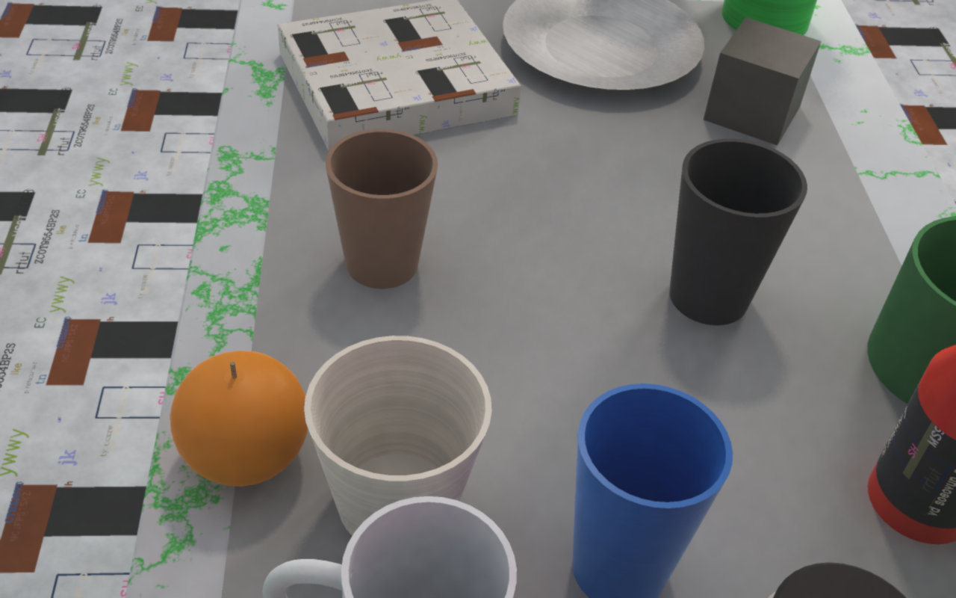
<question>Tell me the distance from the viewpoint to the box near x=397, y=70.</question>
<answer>80.9 cm</answer>
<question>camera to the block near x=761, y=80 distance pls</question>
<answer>79.1 cm</answer>
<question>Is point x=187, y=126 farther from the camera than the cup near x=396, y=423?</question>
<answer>yes</answer>
